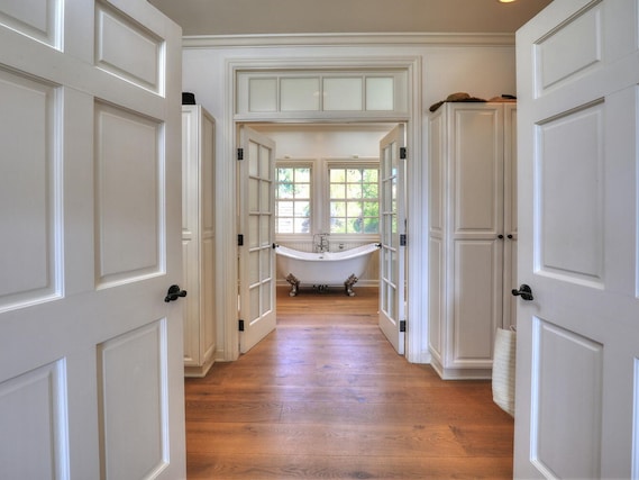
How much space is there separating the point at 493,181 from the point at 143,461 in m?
2.49

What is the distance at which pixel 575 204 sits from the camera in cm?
110

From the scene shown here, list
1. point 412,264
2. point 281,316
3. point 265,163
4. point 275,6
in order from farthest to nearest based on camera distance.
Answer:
1. point 281,316
2. point 265,163
3. point 412,264
4. point 275,6

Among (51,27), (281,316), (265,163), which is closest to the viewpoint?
(51,27)

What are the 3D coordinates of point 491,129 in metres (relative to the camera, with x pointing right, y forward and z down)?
(1.18, 2.41, -0.76)

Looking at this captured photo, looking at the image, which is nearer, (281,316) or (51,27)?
(51,27)

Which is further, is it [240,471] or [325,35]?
[325,35]

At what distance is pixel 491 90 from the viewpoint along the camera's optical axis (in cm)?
275

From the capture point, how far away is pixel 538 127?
4.09 ft

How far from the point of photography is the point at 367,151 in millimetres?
5699

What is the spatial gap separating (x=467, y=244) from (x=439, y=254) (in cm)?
20

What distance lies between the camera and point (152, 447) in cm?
114

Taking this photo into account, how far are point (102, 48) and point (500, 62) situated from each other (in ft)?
9.34

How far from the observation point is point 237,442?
1681mm

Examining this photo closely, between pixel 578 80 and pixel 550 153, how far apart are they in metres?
0.23

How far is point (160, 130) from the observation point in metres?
1.17

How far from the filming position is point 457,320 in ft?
8.00

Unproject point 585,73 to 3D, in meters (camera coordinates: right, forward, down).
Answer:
(0.79, 1.05, -0.49)

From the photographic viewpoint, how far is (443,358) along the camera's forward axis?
2.45 m

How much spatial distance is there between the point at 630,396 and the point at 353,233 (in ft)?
16.1

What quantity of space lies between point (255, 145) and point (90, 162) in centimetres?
224

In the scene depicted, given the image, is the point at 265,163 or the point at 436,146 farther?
the point at 265,163

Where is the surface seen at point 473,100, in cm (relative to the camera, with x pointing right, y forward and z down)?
(105, 239, -95)
